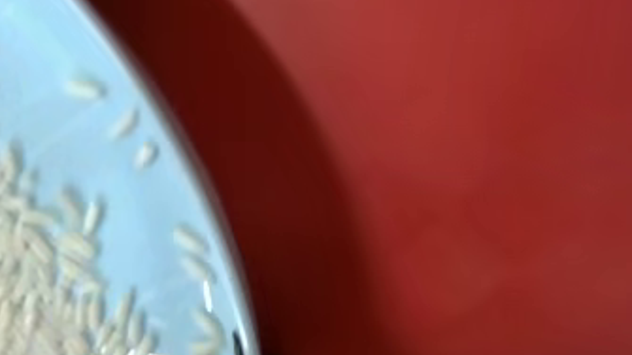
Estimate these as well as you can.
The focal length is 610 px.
Give the depth of the spot at (x=585, y=84) relative to the camera. Measure in cm.
Answer:
8.3 cm
Check whether the distance from the camera to the spot at (x=261, y=312) exceeds 21 cm.
Answer:
no
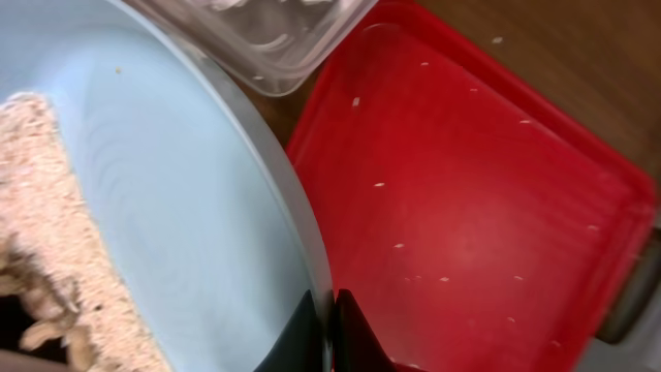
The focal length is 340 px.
Give the depth of the spot at (x=475, y=204) relative to the camera. Measure in cm.
Answer:
32.1 cm
Check whether the distance from the camera to the spot at (x=421, y=123) exceeds 18 cm.
Answer:
yes
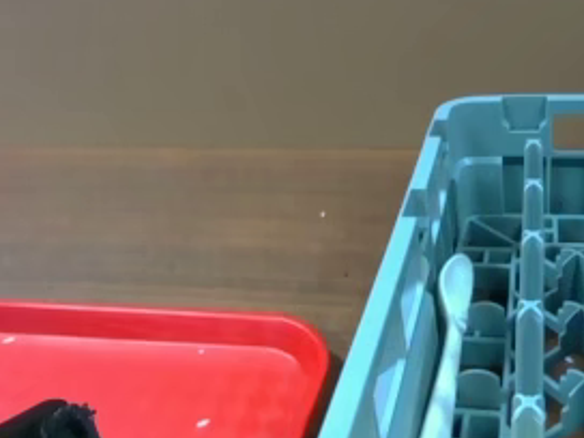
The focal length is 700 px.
Give the depth of the spot at (x=357, y=396) relative to the camera. Measure in cm.
Answer:
22.6 cm
Check whether the distance from the camera to the spot at (x=548, y=11) exceeds 120 cm.
Answer:
no
